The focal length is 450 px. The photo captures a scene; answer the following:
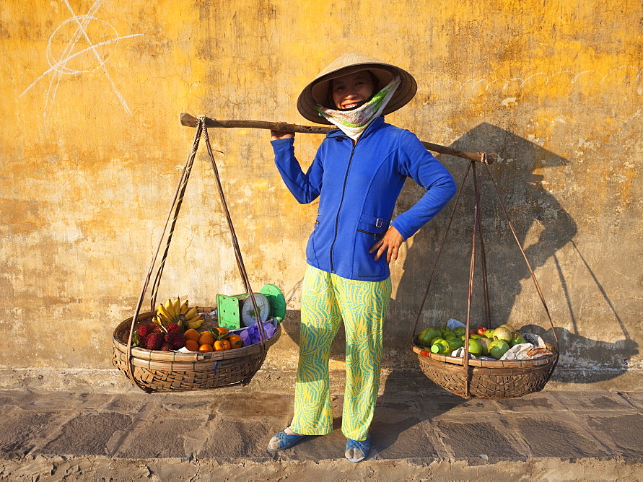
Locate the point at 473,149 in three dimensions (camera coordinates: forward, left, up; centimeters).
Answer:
(299, -100, 60)

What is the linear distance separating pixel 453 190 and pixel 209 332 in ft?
4.61

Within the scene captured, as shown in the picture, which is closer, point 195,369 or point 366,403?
point 195,369

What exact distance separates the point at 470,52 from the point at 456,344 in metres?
1.83

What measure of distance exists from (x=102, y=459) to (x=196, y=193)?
1.65 metres

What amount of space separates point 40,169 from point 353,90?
86.2 inches

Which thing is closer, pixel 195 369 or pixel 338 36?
pixel 195 369

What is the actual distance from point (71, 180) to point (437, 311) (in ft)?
8.68

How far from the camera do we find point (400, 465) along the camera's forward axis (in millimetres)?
2440

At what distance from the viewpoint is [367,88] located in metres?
2.31

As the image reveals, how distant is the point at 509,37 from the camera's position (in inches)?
113

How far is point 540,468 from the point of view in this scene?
245 centimetres

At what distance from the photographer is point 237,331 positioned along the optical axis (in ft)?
7.92

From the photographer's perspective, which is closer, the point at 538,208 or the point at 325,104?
the point at 325,104

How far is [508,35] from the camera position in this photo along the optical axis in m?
2.88

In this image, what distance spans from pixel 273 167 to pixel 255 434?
1.67 metres

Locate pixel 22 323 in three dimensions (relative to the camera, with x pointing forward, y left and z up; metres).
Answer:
(3.17, 2.11, -0.58)

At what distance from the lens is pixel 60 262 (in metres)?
3.11

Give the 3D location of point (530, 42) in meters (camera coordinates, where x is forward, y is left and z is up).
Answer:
(2.88, -1.32, 1.26)

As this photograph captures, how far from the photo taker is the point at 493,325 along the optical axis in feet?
10.3

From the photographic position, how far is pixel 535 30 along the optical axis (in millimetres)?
2876

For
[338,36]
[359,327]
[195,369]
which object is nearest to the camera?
[195,369]

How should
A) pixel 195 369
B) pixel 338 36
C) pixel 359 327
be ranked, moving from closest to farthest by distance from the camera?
1. pixel 195 369
2. pixel 359 327
3. pixel 338 36
